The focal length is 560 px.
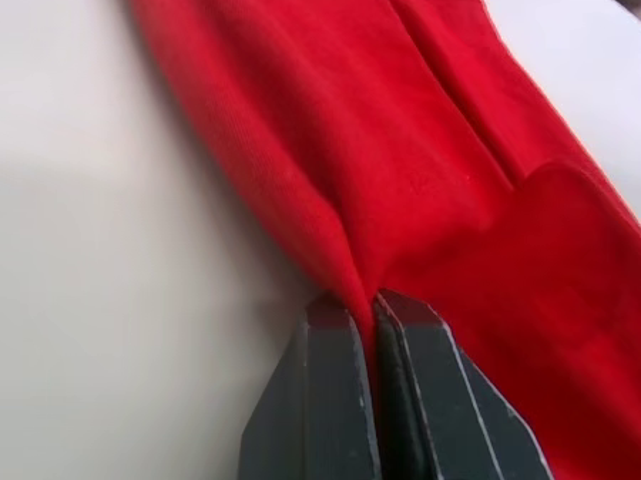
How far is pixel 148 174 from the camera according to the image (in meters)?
0.11

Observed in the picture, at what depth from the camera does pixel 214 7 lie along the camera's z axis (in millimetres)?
135

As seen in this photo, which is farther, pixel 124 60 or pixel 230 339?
pixel 124 60

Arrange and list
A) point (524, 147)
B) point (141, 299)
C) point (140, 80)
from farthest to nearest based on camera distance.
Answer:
point (524, 147) > point (140, 80) > point (141, 299)

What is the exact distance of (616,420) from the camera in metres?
0.10

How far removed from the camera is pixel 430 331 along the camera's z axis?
0.243 ft

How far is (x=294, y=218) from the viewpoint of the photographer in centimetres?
9.2

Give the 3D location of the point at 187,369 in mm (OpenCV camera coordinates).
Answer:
(-21, 21, 88)

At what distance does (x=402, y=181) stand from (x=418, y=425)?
5.9 centimetres

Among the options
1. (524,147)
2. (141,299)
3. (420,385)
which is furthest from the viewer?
(524,147)

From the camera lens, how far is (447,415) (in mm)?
63

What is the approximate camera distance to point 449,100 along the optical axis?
16.9cm

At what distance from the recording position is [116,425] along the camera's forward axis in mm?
79

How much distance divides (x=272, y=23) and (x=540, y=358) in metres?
0.09

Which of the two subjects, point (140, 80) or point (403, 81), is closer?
point (140, 80)

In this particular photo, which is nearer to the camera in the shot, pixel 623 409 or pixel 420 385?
pixel 420 385

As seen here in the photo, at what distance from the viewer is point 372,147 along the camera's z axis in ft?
0.38

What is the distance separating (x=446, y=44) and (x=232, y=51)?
0.323 ft

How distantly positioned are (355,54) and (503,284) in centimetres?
9.3

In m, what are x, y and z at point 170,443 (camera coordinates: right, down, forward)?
(-0.022, 0.030, 0.080)

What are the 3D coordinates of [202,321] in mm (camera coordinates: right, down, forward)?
(-20, 14, 94)
